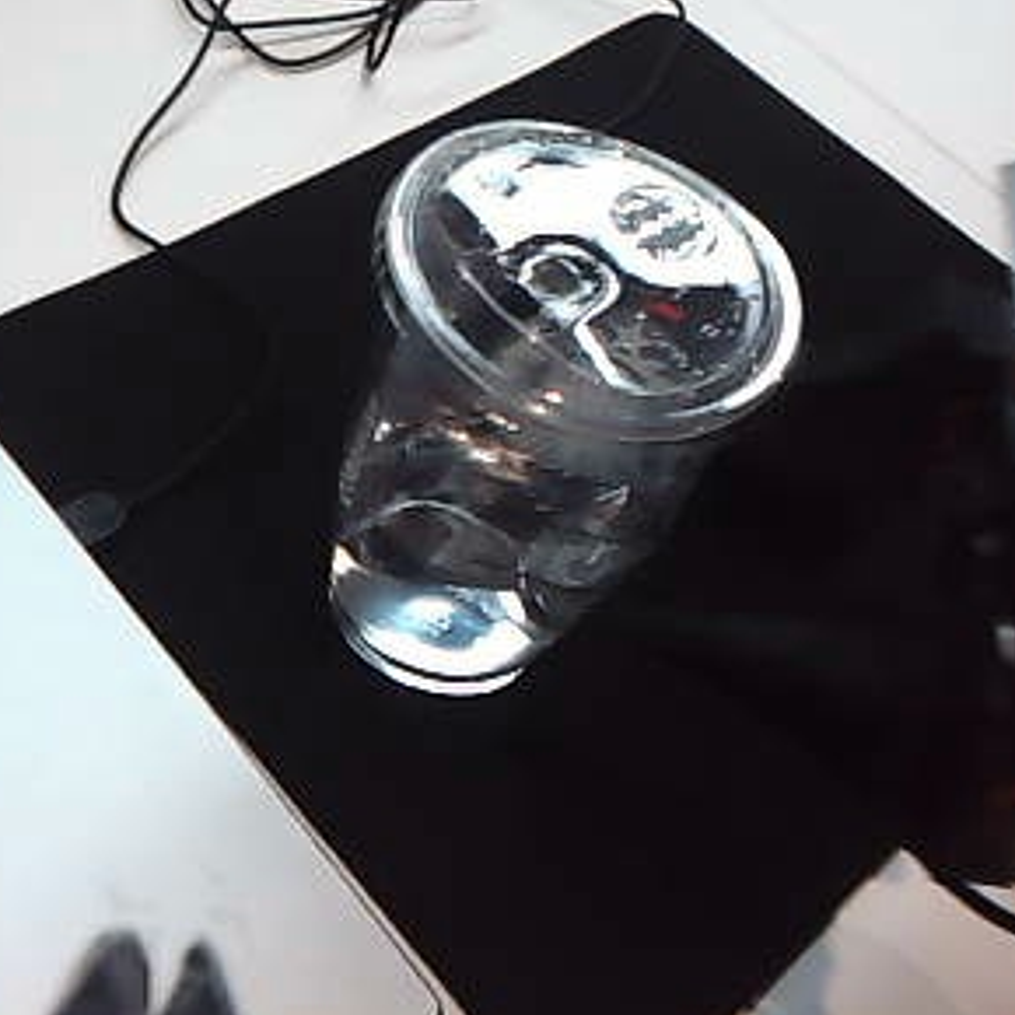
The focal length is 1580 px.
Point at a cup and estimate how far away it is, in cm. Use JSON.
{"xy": [589, 309], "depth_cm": 34.4}
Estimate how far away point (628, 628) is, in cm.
46.8
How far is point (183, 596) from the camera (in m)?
0.449
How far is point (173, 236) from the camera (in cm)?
54.5
